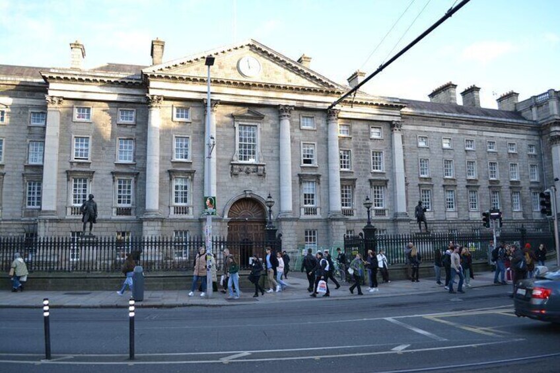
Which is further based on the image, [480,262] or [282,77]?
[282,77]

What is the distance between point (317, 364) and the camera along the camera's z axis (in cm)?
773

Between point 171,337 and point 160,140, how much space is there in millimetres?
27688

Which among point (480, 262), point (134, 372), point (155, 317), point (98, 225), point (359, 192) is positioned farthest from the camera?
point (359, 192)

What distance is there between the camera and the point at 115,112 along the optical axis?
120ft

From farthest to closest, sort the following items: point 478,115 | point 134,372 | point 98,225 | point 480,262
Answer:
point 478,115
point 98,225
point 480,262
point 134,372

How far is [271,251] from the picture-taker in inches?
865

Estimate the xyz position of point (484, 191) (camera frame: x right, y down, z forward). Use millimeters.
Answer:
(22664, 586, 49406)

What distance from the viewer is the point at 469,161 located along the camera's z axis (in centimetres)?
4941

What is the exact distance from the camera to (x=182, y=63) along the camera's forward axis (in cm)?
3638

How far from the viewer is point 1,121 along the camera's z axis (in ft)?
119

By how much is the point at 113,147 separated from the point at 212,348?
3043 centimetres

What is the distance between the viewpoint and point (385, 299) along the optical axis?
58.9ft

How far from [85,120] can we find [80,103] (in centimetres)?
142

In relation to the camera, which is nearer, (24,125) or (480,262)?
(480,262)

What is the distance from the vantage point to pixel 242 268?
83.0 ft

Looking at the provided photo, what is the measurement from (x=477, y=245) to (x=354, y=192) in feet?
45.2

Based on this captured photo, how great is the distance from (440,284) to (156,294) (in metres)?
13.5

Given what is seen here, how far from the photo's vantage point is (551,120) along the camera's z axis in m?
52.2

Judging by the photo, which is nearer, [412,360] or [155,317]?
[412,360]

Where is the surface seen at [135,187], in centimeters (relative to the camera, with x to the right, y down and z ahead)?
(-1174, 11, 3609)

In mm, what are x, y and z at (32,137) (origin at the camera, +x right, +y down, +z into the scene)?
(-20279, -3996, 36438)

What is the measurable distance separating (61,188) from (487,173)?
1694 inches
